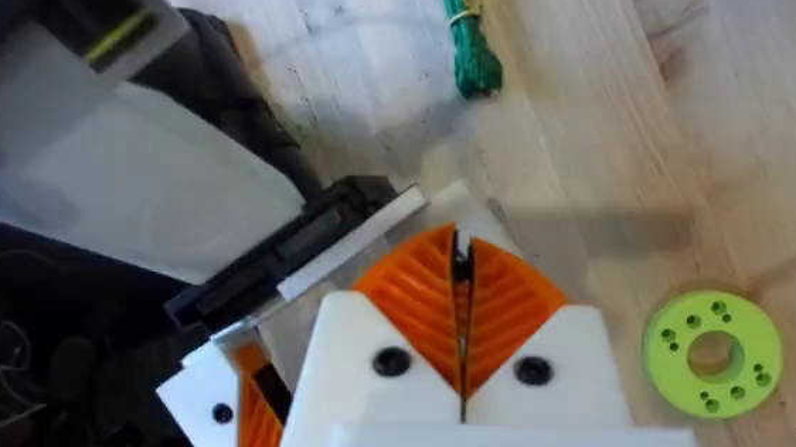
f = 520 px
Q1. the bright green round disc how wide
(Unit: cm)
A1. roughly 8.9 centimeters

Q2. Let me check the distance from the bright green round disc at (x=718, y=392) to the small dark screw at (x=391, y=362). (Unit: cm)
A2. roughly 31.3 centimeters

Q3. Estimate the distance from the camera to the bright green round disc. (Unit: cm)
A3. roughly 35.8 centimeters

